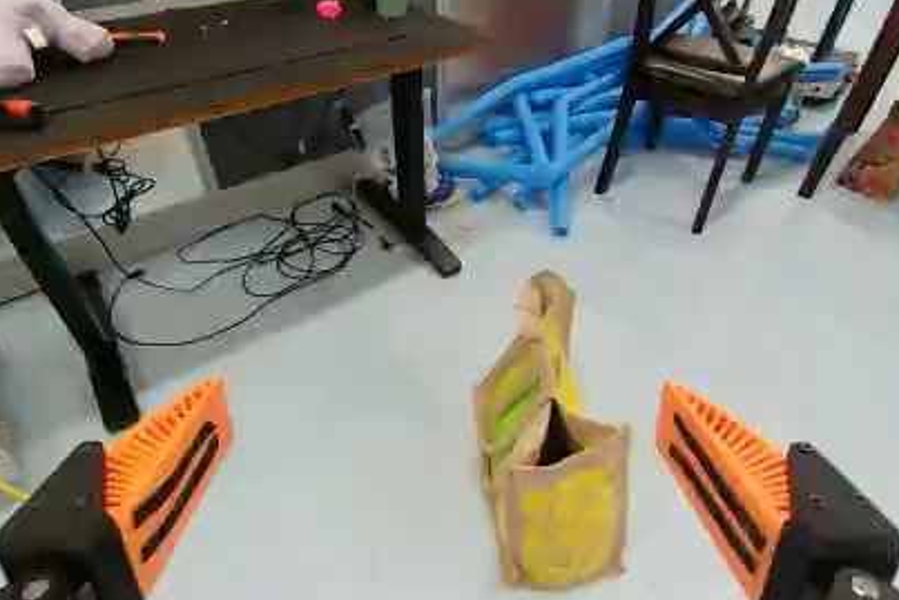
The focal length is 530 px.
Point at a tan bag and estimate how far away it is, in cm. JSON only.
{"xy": [561, 489], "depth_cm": 78.4}
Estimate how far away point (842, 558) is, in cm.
11.2
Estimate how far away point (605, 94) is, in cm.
215.3
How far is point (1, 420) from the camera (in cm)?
116.4
